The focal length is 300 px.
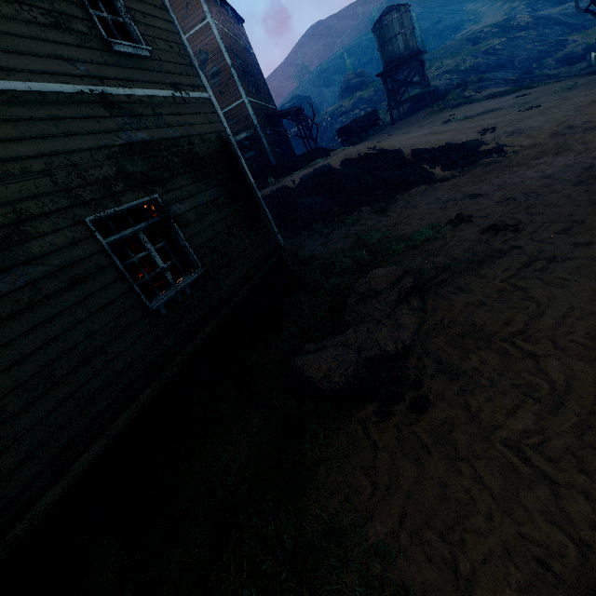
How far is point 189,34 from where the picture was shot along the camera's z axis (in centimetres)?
1667

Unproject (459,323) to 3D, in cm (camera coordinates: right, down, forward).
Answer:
(226, 36, 416)

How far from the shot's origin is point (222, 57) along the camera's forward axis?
16.9m

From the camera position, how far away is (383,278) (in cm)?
554

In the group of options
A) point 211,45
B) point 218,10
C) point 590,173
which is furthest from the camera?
point 218,10

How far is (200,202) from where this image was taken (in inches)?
238

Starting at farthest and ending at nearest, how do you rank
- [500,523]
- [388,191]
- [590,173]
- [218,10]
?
[218,10]
[388,191]
[590,173]
[500,523]

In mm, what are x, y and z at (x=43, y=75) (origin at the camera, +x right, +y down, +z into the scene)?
(-3407, -2971, 3986)

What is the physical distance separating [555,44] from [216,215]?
1570 inches

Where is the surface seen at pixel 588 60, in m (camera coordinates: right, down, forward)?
(21.14, -17.27, 21.72)

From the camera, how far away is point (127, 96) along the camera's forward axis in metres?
5.06

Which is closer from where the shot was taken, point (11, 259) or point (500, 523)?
point (500, 523)

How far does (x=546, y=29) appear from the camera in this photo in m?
30.5

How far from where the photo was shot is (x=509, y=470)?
2.43 m

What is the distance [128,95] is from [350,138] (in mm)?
21471

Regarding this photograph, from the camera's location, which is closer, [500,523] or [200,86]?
[500,523]

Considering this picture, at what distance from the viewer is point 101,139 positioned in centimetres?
451

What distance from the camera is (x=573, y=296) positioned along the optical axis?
12.2 ft

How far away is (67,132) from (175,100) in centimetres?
272

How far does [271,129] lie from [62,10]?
714 inches

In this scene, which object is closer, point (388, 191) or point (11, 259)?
point (11, 259)

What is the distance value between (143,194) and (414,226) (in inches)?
265

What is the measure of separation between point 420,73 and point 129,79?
2198 cm
